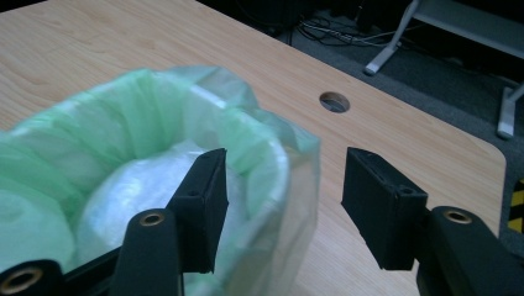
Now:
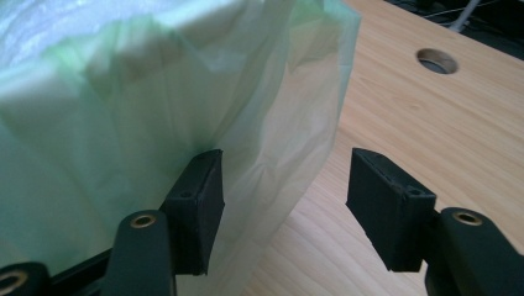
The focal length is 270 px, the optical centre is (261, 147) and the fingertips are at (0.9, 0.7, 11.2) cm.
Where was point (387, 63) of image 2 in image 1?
[296, 106]
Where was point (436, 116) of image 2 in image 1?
[328, 148]
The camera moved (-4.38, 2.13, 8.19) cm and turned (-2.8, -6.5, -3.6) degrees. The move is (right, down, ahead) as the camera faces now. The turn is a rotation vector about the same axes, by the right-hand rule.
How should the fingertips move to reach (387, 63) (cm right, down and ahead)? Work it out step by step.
Match in image 1: (296, 106)
Lens distortion: small
Without the rotation = (296, 106) rotated by (2.8, 6.5, 3.6) degrees = (331, 95)
Shift in x = 331 - 387 = -56 px
Pixels from centre = 331 - 261 = 70 px
Depth = (focal length * move right - pixels from centre * move ahead) / shift = (270 * (-4.38) - 70 * 8.19) / (-56) = (-1182.6 - 573.3) / (-56) = -1755.9 / (-56) = 31.4 cm
Right of the camera: about 14.8 cm
Down from the camera: about -10.0 cm
From the fingertips = (right, down, depth) - fingertips = (14.8, -10.0, 31.4) - (0.9, 0.7, 11.2) = (13.9, -10.7, 20.2) cm
If I closed now, would that point be between the fingertips? no
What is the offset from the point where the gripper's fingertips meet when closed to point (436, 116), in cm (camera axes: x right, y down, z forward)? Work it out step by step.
Match in image 1: (328, 148)
Lens distortion: small
Without the rotation = (328, 148) rotated by (2.8, 6.5, 3.6) degrees = (362, 140)
Shift in x = 362 - 436 = -74 px
Pixels from centre = 362 - 261 = 101 px
Depth = (focal length * move right - pixels from centre * move ahead) / shift = (270 * (-4.38) - 101 * 8.19) / (-74) = (-1182.6 - 827.19) / (-74) = -2009.79 / (-74) = 27.2 cm
Right of the camera: about 17.9 cm
Down from the camera: about -3.2 cm
From the fingertips = (right, down, depth) - fingertips = (17.9, -3.2, 27.2) - (0.9, 0.7, 11.2) = (17.0, -3.9, 16.0) cm
If I closed now, would that point be between the fingertips? no
